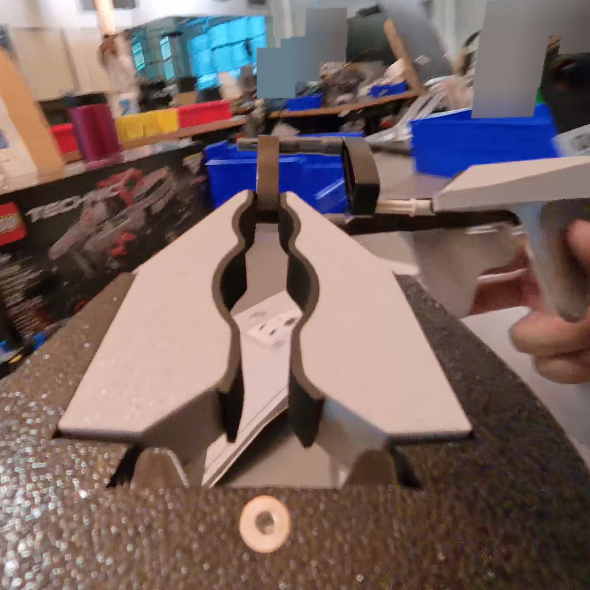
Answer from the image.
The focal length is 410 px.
[request] Given 7 centimeters, is the small dark sub-assembly at (362,177) nearer the camera than that?
[reply] No.
[request] Given 8 centimeters, is the surface at (585,213) nearer the camera than that?
[reply] No.
[request] Given 11 centimeters, is the surface at (506,398) nearer the camera than that?
[reply] Yes.
[request] Given 20 centimeters, is the surface at (77,186) nearer the camera than that?
[reply] No.
